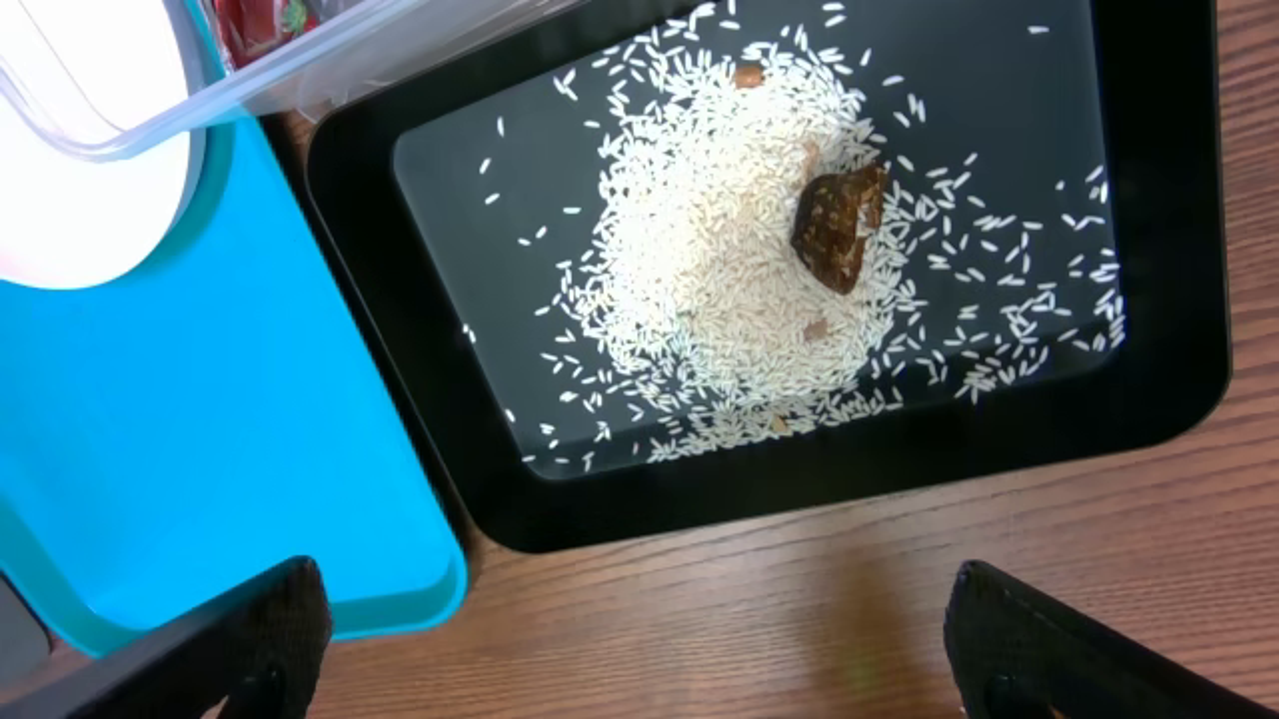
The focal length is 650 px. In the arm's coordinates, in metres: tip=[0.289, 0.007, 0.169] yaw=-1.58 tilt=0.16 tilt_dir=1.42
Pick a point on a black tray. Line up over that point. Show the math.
Black tray: pixel (1116, 406)
Where the gripper would land: (707, 273)
Error right in the picture ≈ 0.150 m
Error up in the picture ≈ -0.039 m
Picture right, in the arm's axes = (cos(yaw), sin(yaw)) = (cos(-1.58), sin(-1.58)) = (-0.009, -1.000)
Picture up, in the arm's axes = (-sin(yaw), cos(yaw)) = (1.000, -0.009)
Move = error right * picture right + error up * picture up = 0.150 * (-0.009, -1.000) + (-0.039) * (1.000, -0.009) = (-0.040, -0.150) m
Target = tip + move = (0.289, 0.007) + (-0.040, -0.150) = (0.249, -0.143) m
Length of the move = sqrt((-0.040)^2 + (-0.150)^2) = 0.155 m
Lined up before moving (within 0.02 m)? 0.155 >= 0.02, so no
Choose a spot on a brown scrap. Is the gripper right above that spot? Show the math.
Brown scrap: pixel (842, 200)
Where the gripper would land: (707, 273)
Error right in the picture ≈ 0.044 m
Error up in the picture ≈ 0.033 m
Picture right, in the arm's axes = (cos(yaw), sin(yaw)) = (cos(-1.58), sin(-1.58)) = (-0.009, -1.000)
Picture up, in the arm's axes = (-sin(yaw), cos(yaw)) = (1.000, -0.009)
Move = error right * picture right + error up * picture up = 0.044 * (-0.009, -1.000) + 0.033 * (1.000, -0.009) = (0.033, -0.044) m
Target = tip + move = (0.289, 0.007) + (0.033, -0.044) = (0.322, -0.037) m
Length of the move = sqrt(0.033^2 + (-0.044)^2) = 0.055 m
Lined up (within 0.02 m)? 0.055 >= 0.02, so no
